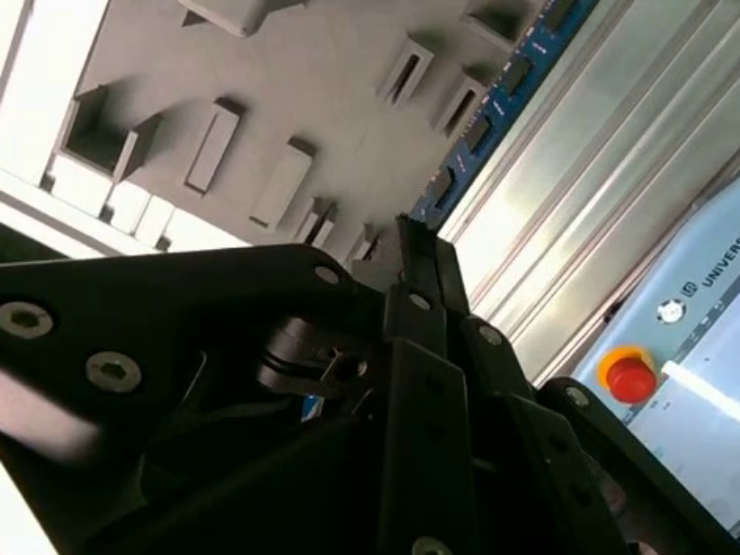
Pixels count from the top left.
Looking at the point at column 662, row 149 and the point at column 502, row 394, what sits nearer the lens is the point at column 502, row 394.
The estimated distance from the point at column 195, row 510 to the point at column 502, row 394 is 2 inches.
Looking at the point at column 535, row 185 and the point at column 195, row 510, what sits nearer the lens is the point at column 195, row 510.
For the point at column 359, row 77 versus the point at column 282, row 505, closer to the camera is the point at column 282, row 505.
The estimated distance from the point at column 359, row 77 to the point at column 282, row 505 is 12 inches.
